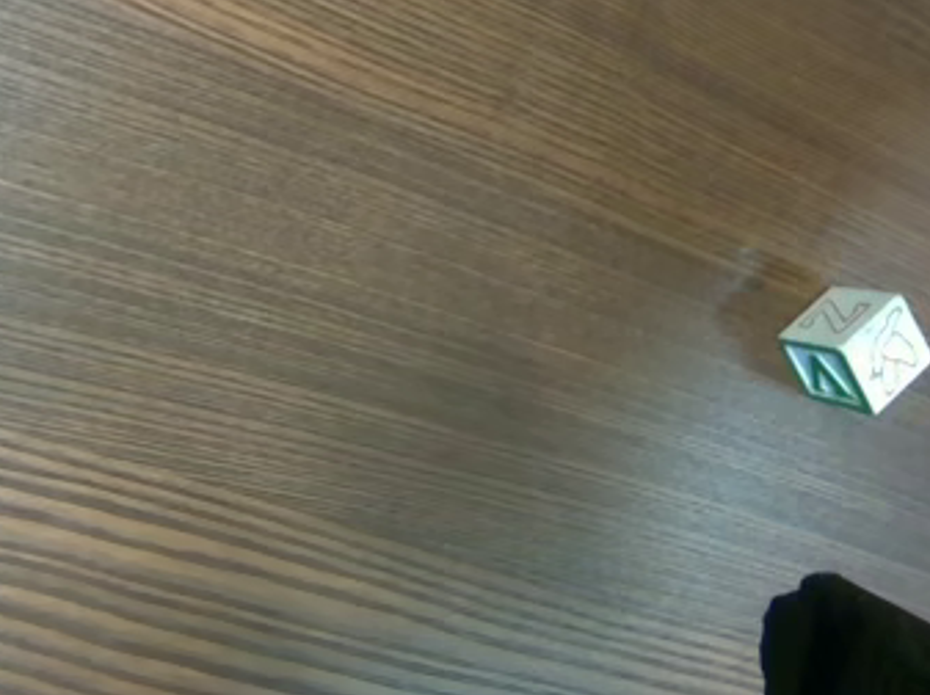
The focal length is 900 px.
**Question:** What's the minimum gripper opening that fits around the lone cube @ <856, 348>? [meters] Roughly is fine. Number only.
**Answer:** 0.04

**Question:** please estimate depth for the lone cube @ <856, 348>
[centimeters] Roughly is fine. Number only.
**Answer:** 29

